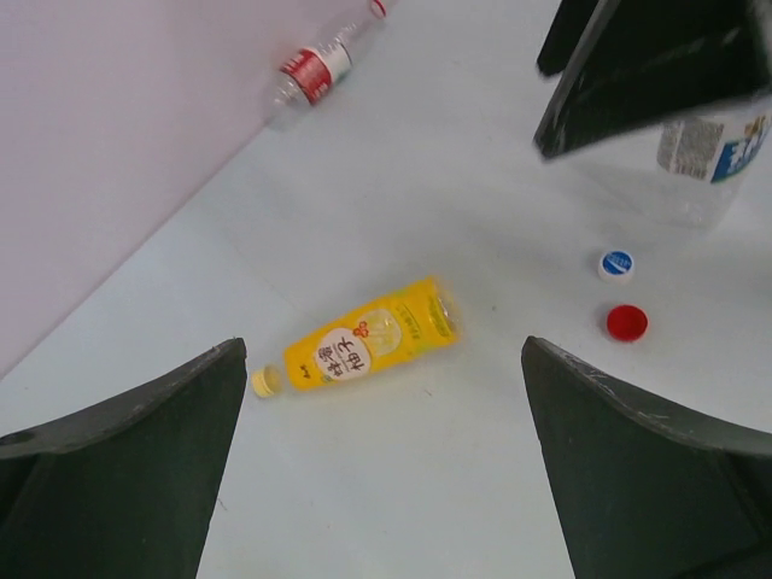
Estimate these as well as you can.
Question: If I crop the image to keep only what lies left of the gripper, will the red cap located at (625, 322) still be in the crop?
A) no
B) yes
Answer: A

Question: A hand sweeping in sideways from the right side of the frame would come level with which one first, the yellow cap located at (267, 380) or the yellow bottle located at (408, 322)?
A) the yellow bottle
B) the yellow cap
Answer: A

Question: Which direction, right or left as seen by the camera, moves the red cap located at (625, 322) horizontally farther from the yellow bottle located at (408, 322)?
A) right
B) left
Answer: A

